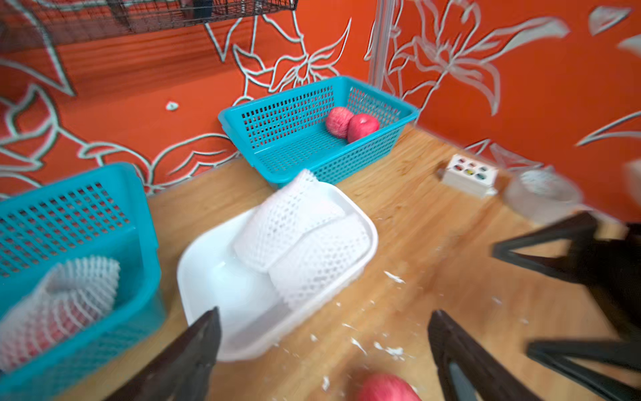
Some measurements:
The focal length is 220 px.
How far in front of the tool tip does the white tray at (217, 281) sit along the gripper's axis, ignoring sideways offset?
1: 172 millimetres
2: 254 millimetres
3: 117 millimetres
1
Which side would I find the white tray on relative to my fingers, left or right?
1: left
2: right
1
